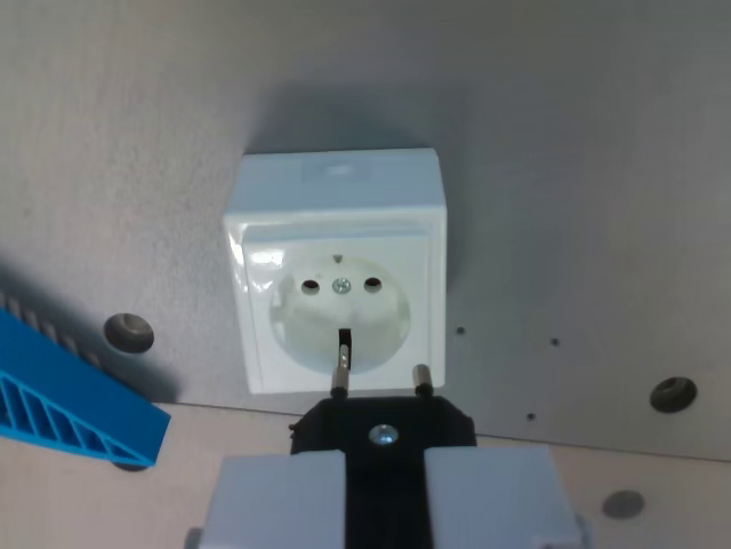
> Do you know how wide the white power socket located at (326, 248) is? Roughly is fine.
roughly 6 centimeters
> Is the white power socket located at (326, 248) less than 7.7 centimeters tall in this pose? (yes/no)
yes
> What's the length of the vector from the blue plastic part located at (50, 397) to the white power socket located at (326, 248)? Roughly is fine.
roughly 12 centimeters
